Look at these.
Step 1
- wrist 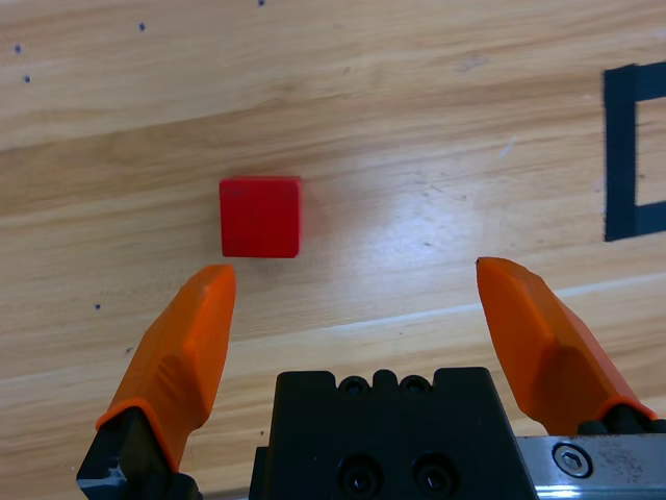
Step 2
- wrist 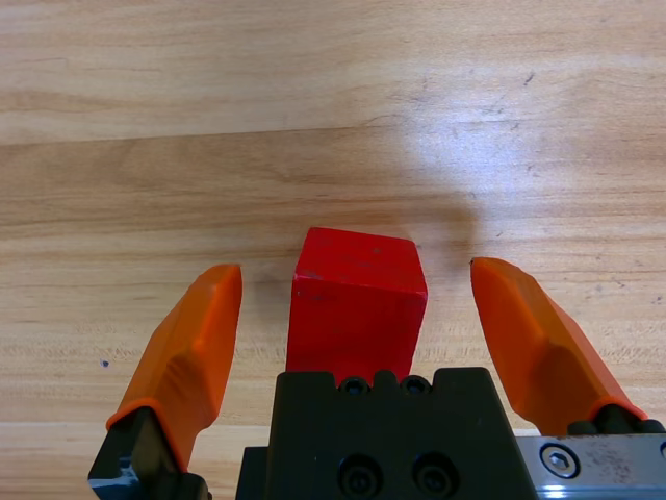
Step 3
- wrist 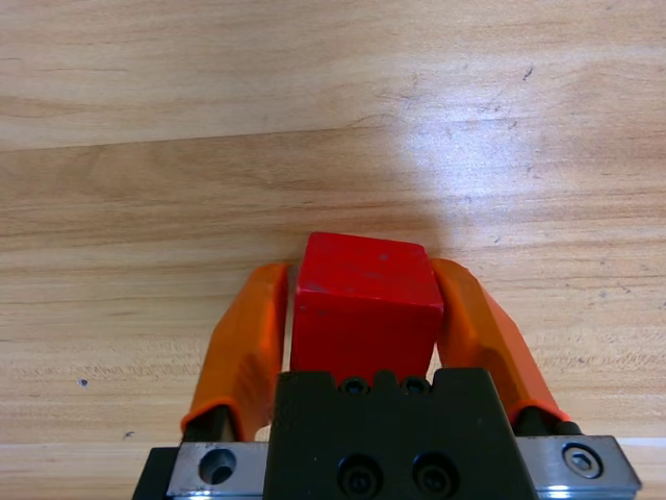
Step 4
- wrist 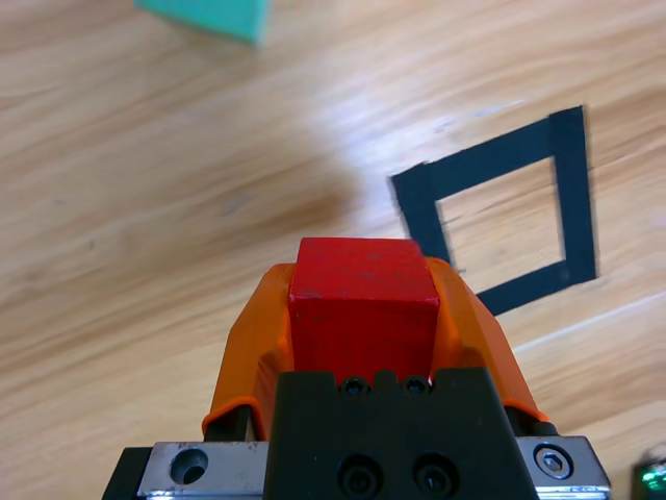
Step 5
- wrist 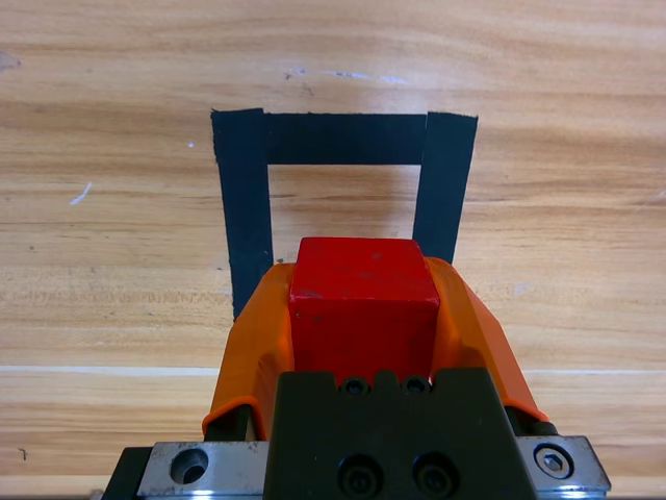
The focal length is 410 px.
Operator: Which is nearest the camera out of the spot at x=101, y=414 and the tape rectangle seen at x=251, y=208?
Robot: tape rectangle seen at x=251, y=208
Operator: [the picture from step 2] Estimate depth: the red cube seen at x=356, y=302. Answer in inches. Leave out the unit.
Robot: 4.5
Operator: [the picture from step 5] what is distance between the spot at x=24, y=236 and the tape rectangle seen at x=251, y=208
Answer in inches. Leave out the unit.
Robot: 4.0
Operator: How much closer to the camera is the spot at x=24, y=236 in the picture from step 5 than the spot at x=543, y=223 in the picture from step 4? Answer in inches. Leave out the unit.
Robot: 1.7
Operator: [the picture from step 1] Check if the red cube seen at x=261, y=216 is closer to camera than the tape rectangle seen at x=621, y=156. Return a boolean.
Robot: True
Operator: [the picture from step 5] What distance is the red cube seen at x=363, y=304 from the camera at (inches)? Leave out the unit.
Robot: 4.4
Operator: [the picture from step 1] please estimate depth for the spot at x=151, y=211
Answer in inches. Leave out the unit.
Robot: 9.7
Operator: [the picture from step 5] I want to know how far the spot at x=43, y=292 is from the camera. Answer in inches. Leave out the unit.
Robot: 7.6
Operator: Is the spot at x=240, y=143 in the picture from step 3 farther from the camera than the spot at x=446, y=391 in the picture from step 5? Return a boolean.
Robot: True
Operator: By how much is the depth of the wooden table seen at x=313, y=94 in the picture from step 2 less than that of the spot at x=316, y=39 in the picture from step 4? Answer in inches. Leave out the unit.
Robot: 1.5
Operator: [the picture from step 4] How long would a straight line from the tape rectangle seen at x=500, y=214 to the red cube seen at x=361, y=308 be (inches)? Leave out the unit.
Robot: 5.4
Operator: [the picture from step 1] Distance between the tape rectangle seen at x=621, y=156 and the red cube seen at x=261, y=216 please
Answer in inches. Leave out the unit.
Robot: 8.7
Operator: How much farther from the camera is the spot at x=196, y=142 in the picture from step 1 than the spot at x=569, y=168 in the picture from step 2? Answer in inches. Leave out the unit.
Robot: 3.8
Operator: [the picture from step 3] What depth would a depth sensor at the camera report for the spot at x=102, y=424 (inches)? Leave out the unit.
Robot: 7.6
